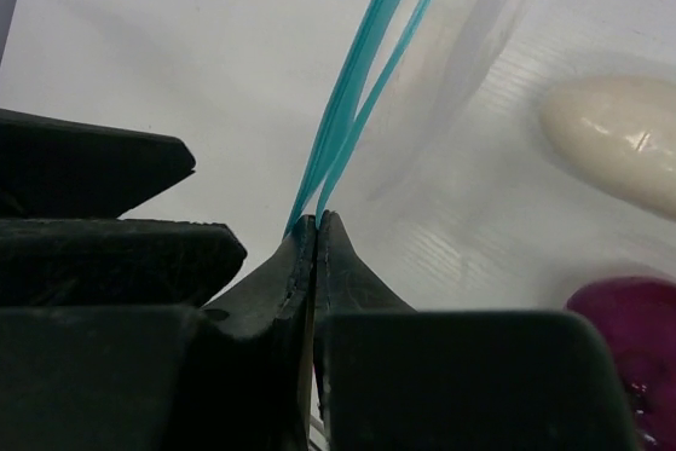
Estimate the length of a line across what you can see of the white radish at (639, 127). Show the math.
True size ≈ 5.4 cm
Edges: (625, 198), (650, 78)
Size in pixels = √((650 − 625)² + (198 − 78)²) = 123 px
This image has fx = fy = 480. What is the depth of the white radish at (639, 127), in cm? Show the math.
Distance = focal length × true size / size in pixels = 480 × 5.4 / 123 = 21.1 cm
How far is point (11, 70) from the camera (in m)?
0.523
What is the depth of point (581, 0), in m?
0.249
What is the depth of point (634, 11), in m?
0.237
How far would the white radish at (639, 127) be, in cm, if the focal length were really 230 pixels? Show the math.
Distance = focal length × true size / size in pixels = 230 × 5.4 / 123 = 10.1 cm
